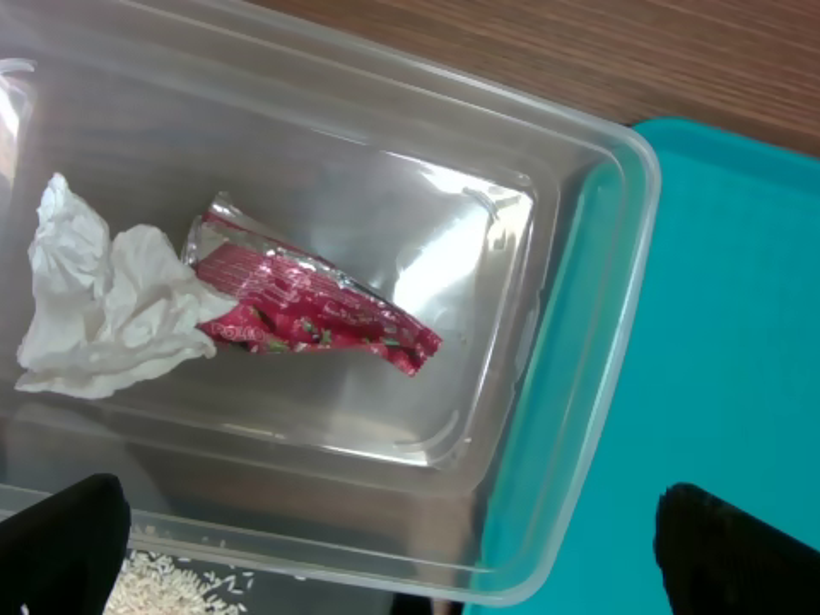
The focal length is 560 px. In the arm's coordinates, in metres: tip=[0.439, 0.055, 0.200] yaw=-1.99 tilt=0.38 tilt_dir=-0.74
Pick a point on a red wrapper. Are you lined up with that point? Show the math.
Red wrapper: at (308, 310)
Where the gripper would land: (346, 346)
Error right in the image ~ -0.018 m
Error up in the image ~ 0.018 m
Image right, in the arm's axes = (cos(yaw), sin(yaw)) = (cos(-1.99), sin(-1.99)) = (-0.407, -0.913)
Image up, in the arm's axes = (-sin(yaw), cos(yaw)) = (0.913, -0.407)
Move = error right * image right + error up * image up = -0.018 * (-0.407, -0.913) + 0.018 * (0.913, -0.407) = (0.024, 0.009) m
Target = tip + move = (0.439, 0.055) + (0.024, 0.009) = (0.463, 0.064) m
Distance to move = sqrt(0.024**2 + 0.009**2) = 0.026 m
Lined up (within 0.02 m)? 0.026 >= 0.02, so no
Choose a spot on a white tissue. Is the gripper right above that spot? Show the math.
White tissue: at (125, 301)
Where the gripper would land: (346, 346)
Error right in the image ~ -0.096 m
Error up in the image ~ 0.022 m
Image right, in the arm's axes = (cos(yaw), sin(yaw)) = (cos(-1.99), sin(-1.99)) = (-0.407, -0.913)
Image up, in the arm's axes = (-sin(yaw), cos(yaw)) = (0.913, -0.407)
Move = error right * image right + error up * image up = -0.096 * (-0.407, -0.913) + 0.022 * (0.913, -0.407) = (0.059, 0.079) m
Target = tip + move = (0.439, 0.055) + (0.059, 0.079) = (0.498, 0.134) m
Distance to move = sqrt(0.059**2 + 0.079**2) = 0.099 m
Lined up (within 0.02 m)? 0.099 >= 0.02, so no
